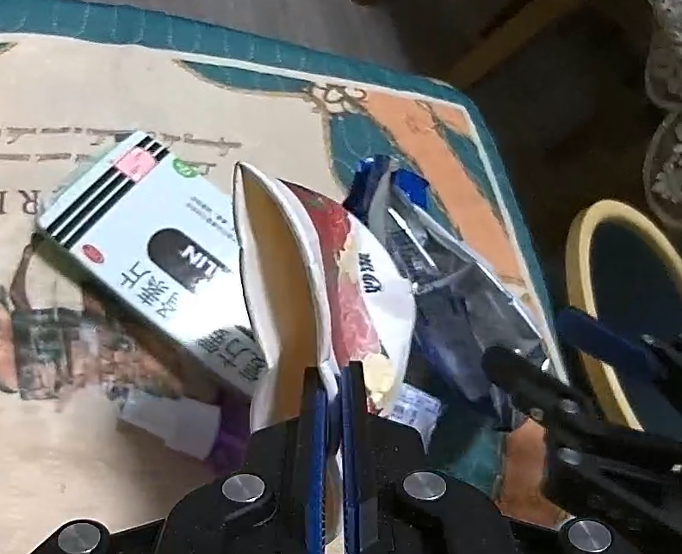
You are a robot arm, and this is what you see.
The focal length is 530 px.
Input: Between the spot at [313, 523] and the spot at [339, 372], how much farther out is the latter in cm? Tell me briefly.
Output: I'd say 4.1 cm.
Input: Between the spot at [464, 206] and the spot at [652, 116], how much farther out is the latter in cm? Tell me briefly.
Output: I'd say 14.1 cm.
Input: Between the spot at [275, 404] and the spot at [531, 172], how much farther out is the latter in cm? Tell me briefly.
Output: I'd say 78.7 cm.
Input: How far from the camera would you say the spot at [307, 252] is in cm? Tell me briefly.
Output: Estimated at 12.6 cm.
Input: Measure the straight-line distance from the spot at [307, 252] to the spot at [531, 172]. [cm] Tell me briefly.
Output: ~88.5 cm
